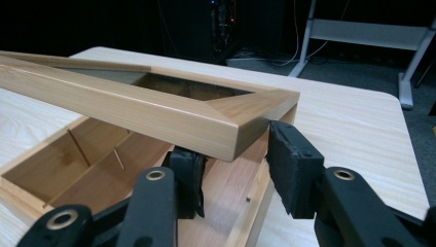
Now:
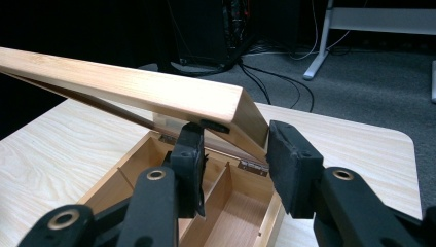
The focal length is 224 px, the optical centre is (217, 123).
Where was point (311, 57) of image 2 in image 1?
[292, 64]
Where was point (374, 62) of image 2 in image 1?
[349, 71]
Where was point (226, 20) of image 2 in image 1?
[213, 22]
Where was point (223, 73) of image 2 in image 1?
hidden
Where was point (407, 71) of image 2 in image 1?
[378, 81]
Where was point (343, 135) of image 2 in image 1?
[335, 95]
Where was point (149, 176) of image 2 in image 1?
on the gripper
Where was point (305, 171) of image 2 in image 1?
on the gripper
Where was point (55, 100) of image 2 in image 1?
hidden
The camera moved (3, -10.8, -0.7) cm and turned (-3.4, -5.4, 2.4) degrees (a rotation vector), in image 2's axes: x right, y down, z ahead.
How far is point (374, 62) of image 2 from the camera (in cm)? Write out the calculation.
In image 1: (349, 71)
Lens distortion: small
With the camera's turn undone = (349, 71) rotated by (3.4, 5.4, -2.4) degrees = (379, 47)
Shift in y = 47 − 62 = -15 px
Pixels from centre = 47 − 123 = -76 px
Depth = (focal length × move down − pixels from centre × move ahead) ÷ shift = (224 × (-10.8) − (-76) × (-0.7)) ÷ (-15) = (-2419.2 − 53.2) ÷ (-15) = -2472.4 ÷ (-15) = 164.8 cm
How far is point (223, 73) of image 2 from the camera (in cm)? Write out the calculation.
In image 1: hidden, so can't triangulate
Depth ≈ 187.1 cm
